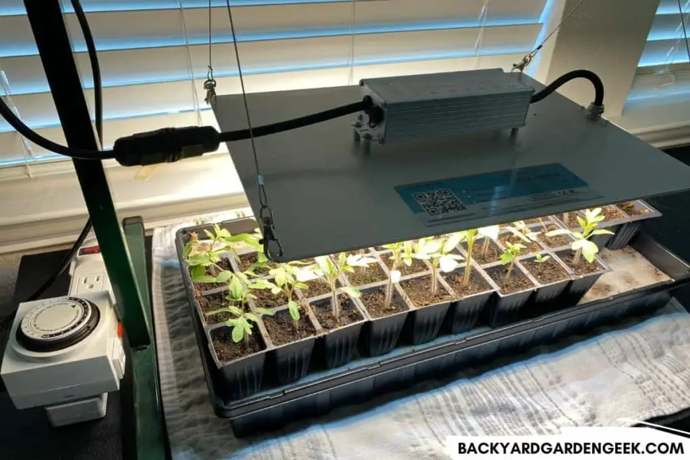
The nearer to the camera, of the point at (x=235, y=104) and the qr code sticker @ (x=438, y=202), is the qr code sticker @ (x=438, y=202).
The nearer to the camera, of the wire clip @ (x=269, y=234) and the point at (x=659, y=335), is the wire clip @ (x=269, y=234).
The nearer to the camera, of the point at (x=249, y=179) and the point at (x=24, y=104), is the point at (x=249, y=179).
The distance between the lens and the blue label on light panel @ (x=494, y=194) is 68.1 centimeters.
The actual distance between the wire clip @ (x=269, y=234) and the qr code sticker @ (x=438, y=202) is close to 15.0 centimeters.
